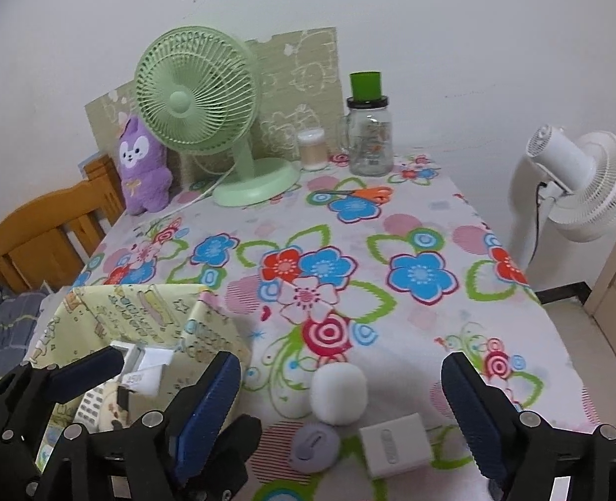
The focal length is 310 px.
### Estimate the distance that separates the point at (480, 52) and the lilac disc at pixel (315, 447).
746 mm

### I'm trying to tell which is farther from the camera, the white rounded case at pixel (339, 393) or the floral worktop at pixel (422, 318).
the floral worktop

### Of the point at (480, 52) and the white square charger at pixel (396, 445), which has the smaller depth?
the white square charger at pixel (396, 445)

### Give me the depth of the lilac disc at pixel (315, 447).
193 mm

### Quick one: the point at (500, 144) or the point at (477, 428), which is farther out from the camera?
the point at (500, 144)

